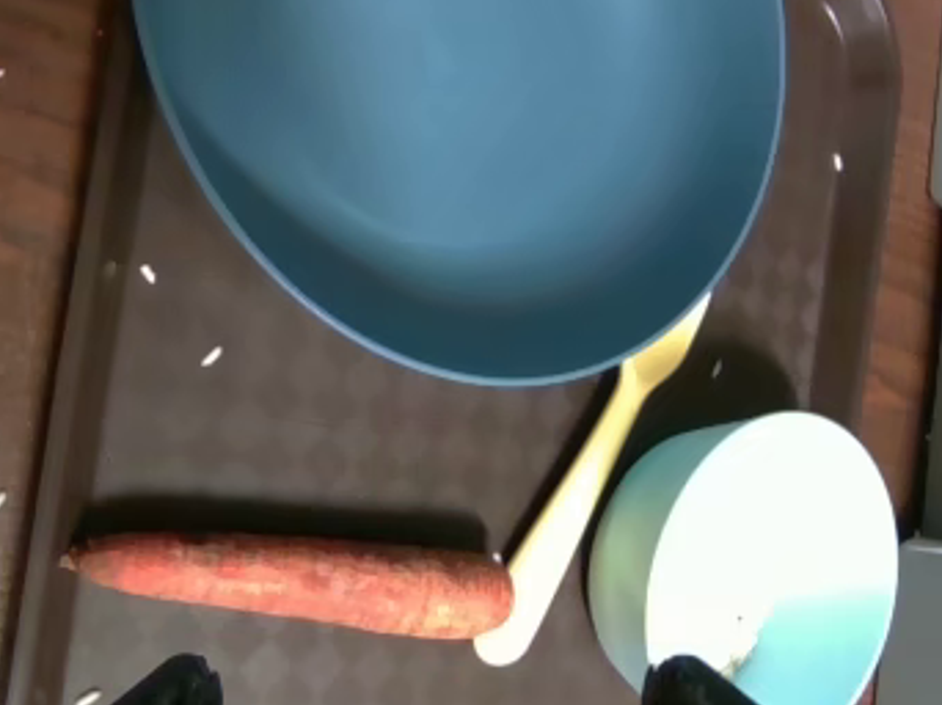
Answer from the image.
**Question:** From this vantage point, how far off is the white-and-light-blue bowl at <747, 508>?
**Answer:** 33.8 centimetres

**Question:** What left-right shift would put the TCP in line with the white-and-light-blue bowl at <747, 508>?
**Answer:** Right: 12.1 centimetres

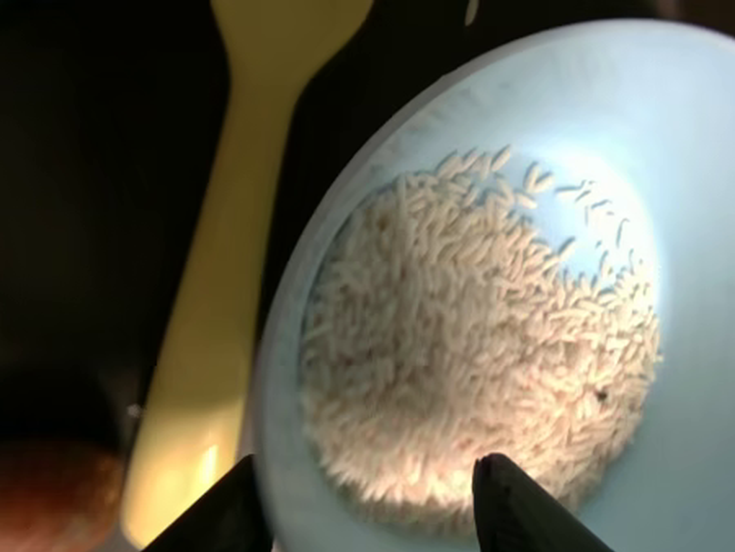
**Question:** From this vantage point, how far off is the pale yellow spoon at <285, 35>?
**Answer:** 9.8 centimetres

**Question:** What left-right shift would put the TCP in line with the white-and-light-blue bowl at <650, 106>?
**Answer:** Right: 5.2 centimetres

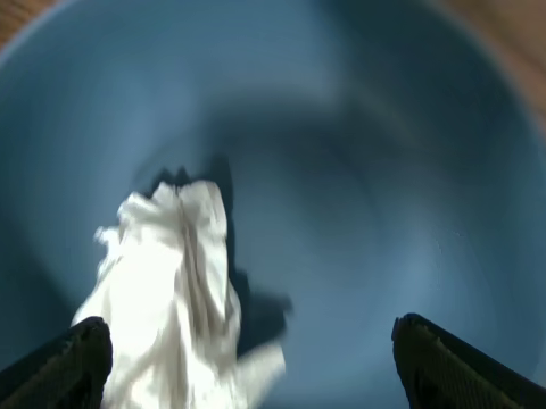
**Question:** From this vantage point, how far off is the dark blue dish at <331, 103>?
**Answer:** 15.7 centimetres

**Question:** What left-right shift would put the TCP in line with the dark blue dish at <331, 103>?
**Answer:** Right: 3.5 centimetres

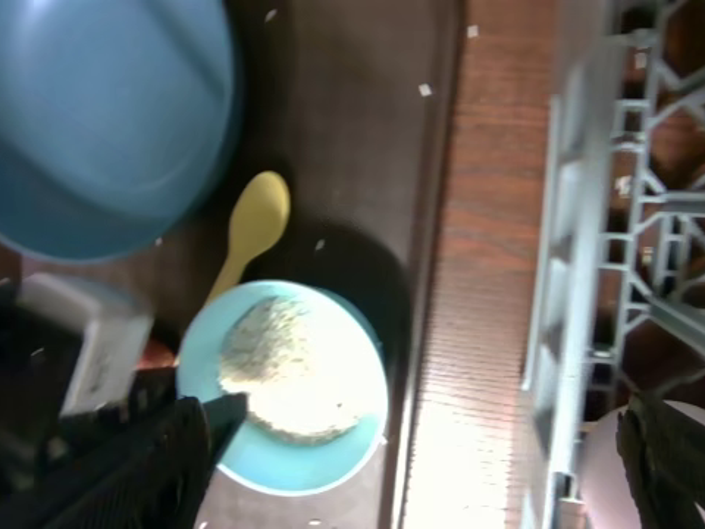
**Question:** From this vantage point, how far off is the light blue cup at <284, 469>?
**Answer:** 27.6 centimetres

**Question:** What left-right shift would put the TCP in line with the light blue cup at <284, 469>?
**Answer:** Left: 7.1 centimetres

